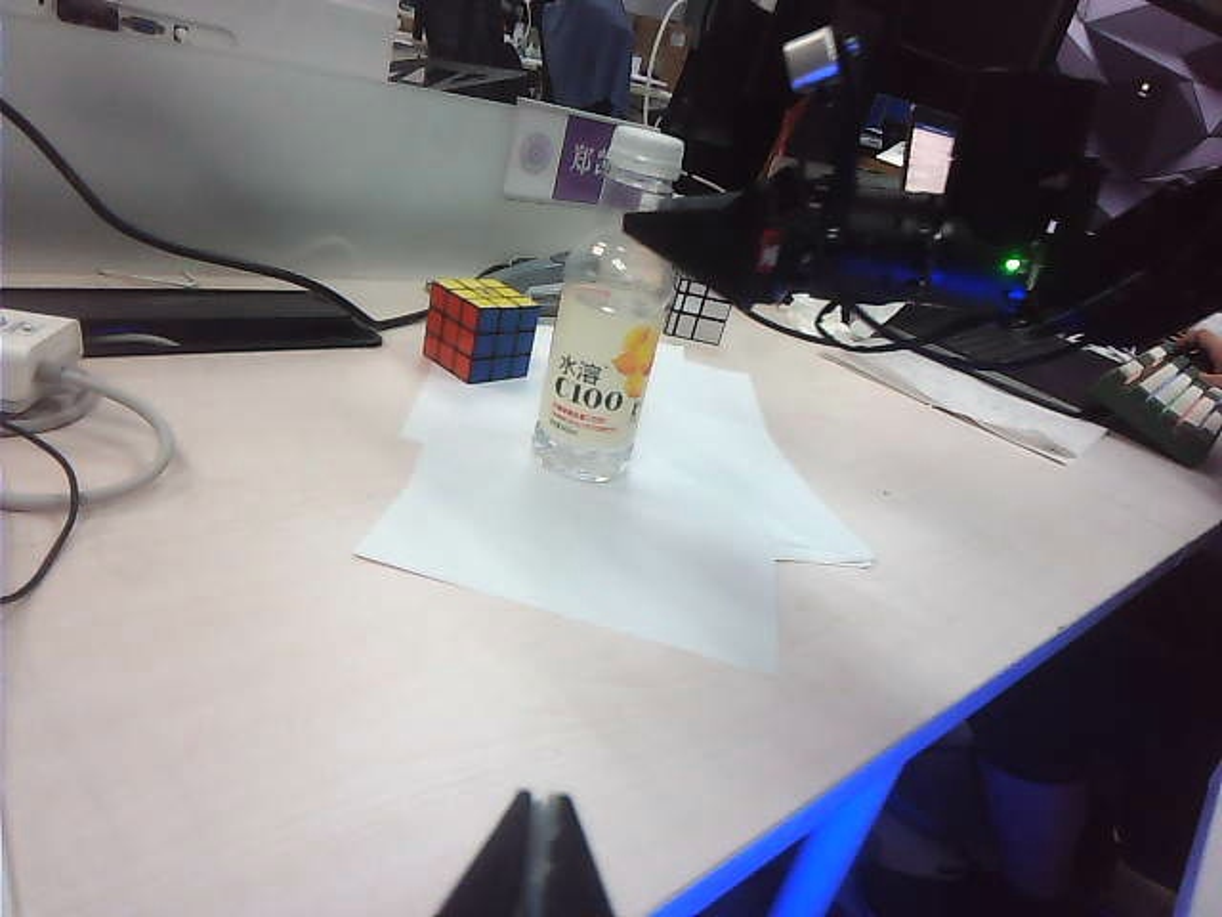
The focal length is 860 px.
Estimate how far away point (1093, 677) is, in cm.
96.5
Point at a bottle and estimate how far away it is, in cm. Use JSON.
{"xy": [617, 291], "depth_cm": 47.7}
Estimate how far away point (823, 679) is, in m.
0.415
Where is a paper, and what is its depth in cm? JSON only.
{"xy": [663, 554], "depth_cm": 47.7}
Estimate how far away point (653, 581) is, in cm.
45.1
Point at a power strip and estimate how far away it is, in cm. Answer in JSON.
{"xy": [41, 344], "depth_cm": 42.2}
